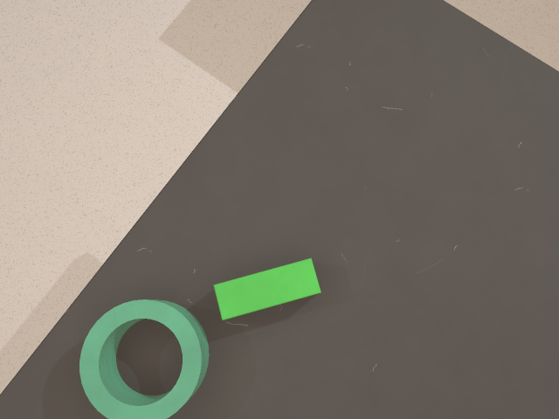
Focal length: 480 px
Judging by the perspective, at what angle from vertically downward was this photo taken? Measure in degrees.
11
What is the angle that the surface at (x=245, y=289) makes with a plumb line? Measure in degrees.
90
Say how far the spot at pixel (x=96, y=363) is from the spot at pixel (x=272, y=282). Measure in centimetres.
17.5
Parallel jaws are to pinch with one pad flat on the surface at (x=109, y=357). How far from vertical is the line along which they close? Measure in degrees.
90
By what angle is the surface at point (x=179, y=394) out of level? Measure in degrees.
0
